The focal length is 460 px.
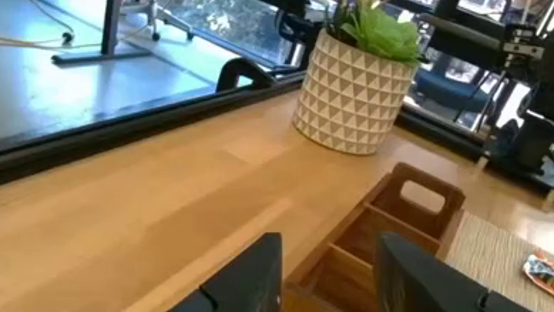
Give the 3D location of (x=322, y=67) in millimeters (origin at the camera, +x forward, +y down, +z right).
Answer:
(573, -108, 56)

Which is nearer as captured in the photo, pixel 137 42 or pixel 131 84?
pixel 131 84

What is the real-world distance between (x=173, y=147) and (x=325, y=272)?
0.733ft

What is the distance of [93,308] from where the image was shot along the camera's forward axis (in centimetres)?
25.8

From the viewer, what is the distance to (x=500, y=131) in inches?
29.16

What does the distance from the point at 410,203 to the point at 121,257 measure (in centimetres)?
26.4

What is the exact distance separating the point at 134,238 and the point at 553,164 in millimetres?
650

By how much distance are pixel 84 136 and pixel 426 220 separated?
1.030ft

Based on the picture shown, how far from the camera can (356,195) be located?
1.576 feet

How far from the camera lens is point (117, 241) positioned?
0.313 metres

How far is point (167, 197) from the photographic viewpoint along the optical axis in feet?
1.231

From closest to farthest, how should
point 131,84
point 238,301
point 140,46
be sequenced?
1. point 238,301
2. point 131,84
3. point 140,46

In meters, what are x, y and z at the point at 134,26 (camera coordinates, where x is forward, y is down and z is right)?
(3.798, -1.045, -1.151)

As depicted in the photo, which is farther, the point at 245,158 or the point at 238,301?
the point at 245,158

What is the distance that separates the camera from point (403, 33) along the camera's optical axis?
1.878 ft

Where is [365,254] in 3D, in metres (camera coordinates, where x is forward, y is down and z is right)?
(0.366, 0.079, 0.071)

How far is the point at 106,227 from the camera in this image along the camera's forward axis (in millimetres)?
323

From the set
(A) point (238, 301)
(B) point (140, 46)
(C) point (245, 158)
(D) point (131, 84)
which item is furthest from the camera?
(B) point (140, 46)

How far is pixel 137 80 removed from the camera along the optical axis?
3.031m

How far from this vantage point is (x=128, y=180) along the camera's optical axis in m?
0.381

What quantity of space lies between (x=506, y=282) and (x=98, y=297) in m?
0.355

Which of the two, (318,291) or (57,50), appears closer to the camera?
(318,291)

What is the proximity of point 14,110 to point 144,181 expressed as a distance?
7.250 feet
